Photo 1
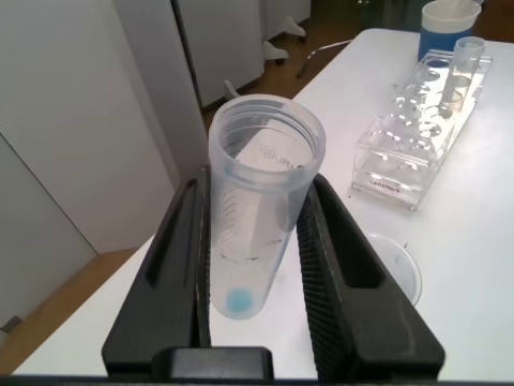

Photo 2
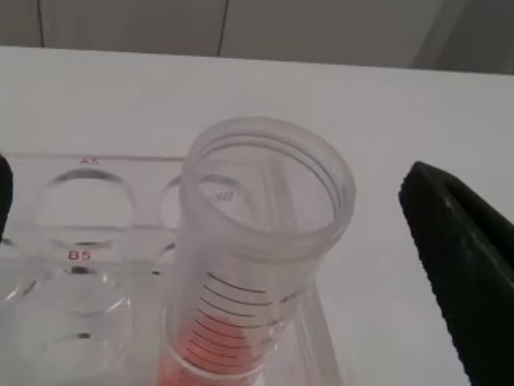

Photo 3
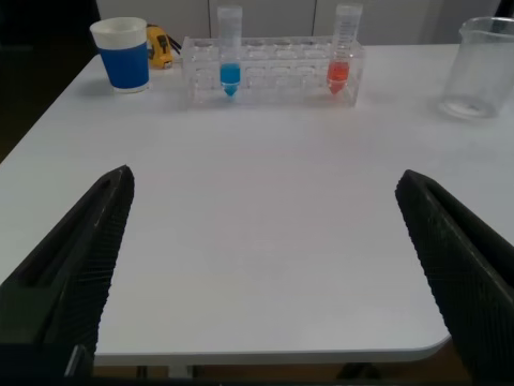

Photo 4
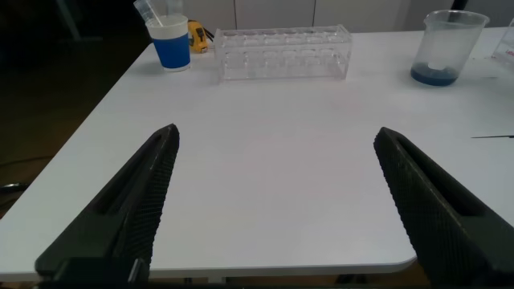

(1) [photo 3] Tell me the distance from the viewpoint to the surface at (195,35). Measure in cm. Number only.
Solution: 132.1
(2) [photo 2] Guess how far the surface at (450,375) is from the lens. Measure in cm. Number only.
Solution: 20.9
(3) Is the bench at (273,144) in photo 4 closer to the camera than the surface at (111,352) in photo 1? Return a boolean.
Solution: False
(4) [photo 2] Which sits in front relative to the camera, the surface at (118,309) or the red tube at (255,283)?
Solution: red tube at (255,283)
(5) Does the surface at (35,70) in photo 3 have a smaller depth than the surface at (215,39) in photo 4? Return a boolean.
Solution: False
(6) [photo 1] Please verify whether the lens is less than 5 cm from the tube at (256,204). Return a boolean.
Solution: False
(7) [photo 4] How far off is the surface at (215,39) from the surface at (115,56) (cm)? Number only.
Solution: 254.9
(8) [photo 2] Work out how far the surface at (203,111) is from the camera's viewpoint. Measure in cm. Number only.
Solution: 28.8
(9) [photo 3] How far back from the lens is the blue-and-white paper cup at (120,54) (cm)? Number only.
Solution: 46.8
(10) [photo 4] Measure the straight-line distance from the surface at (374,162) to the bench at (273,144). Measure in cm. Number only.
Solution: 12.5
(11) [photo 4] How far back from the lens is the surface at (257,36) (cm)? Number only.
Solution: 47.7
